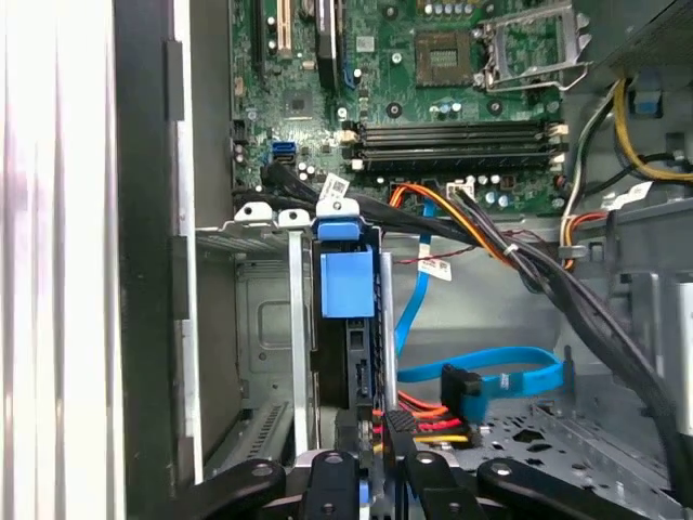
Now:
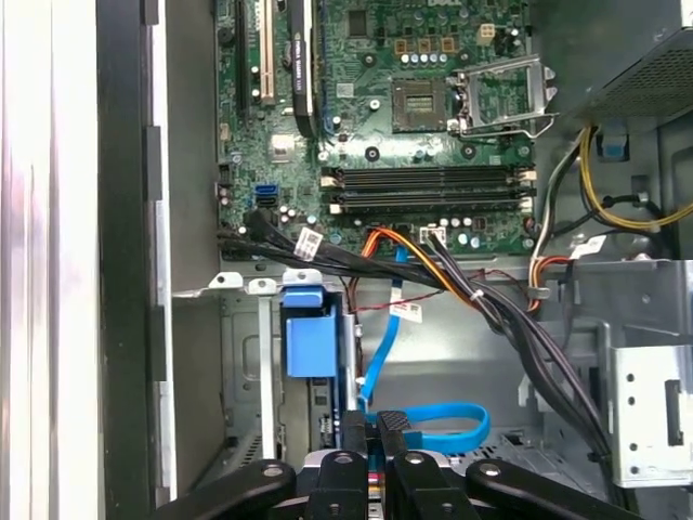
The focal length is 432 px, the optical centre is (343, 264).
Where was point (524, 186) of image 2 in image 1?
[554, 143]
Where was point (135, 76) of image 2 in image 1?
out of view
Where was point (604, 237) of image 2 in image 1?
[649, 184]
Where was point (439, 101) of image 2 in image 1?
[463, 54]
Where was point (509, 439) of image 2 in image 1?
[541, 408]
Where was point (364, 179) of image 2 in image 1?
[387, 133]
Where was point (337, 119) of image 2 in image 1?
[358, 72]
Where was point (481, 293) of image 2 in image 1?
[515, 247]
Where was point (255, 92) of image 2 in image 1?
[271, 44]
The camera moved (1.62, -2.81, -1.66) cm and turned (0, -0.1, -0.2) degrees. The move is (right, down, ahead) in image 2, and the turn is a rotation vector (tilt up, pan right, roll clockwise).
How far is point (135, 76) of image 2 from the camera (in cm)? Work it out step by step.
Same point in image 1: out of view, so can't triangulate
Depth ≈ 17.7 cm
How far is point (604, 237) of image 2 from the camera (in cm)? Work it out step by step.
Same point in image 1: (649, 184)
Lens distortion: small
With the camera's turn undone = (649, 184) rotated by (0, 0.1, 0.2) degrees = (650, 185)
Parallax in y = 185 − 237 = -52 px
Pixels from centre = 185 − 264 = -79 px
Depth = (focal length × move down − pixels from centre × move ahead) / parallax = (432 × (-2.81) − (-79) × (-1.66)) / (-52) = (-1213.92 − 131.14) / (-52) = -1345.06 / (-52) = 25.9 cm
